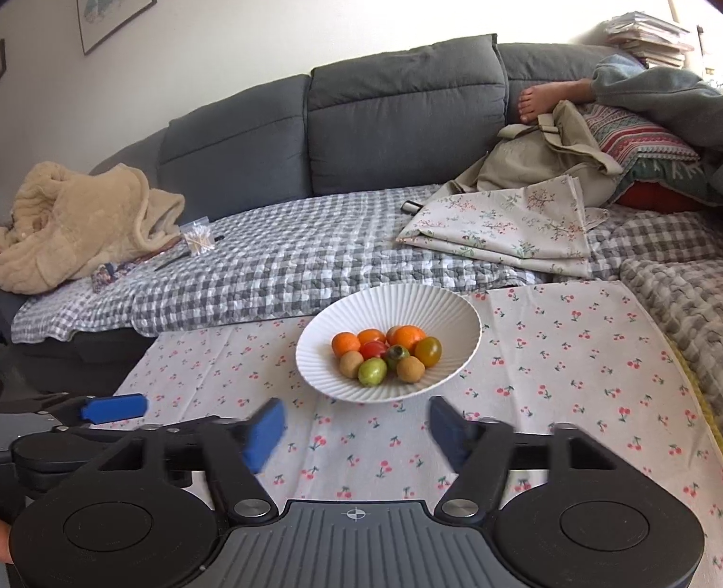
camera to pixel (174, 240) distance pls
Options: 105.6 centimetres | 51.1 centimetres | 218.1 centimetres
105.6 centimetres
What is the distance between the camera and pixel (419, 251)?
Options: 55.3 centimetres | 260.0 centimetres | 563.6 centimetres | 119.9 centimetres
55.3 centimetres
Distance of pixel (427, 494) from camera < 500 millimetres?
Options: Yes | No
Yes
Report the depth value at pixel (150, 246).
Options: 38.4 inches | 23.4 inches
38.4 inches
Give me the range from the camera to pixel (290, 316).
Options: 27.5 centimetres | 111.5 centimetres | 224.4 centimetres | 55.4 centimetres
55.4 centimetres
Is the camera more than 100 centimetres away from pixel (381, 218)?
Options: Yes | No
No
